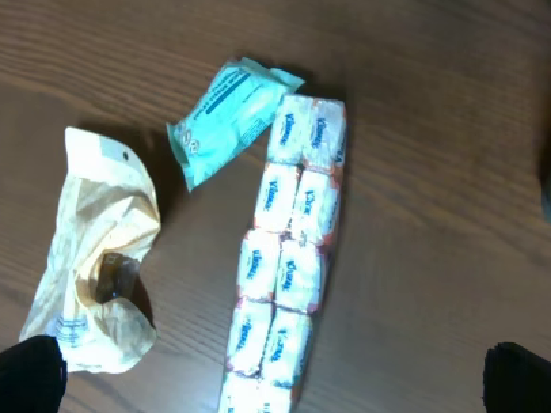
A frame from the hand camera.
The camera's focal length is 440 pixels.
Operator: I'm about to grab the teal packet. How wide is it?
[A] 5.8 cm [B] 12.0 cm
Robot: A
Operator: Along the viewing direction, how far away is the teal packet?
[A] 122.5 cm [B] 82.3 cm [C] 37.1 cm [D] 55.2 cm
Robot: C
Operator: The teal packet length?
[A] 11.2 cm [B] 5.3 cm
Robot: A
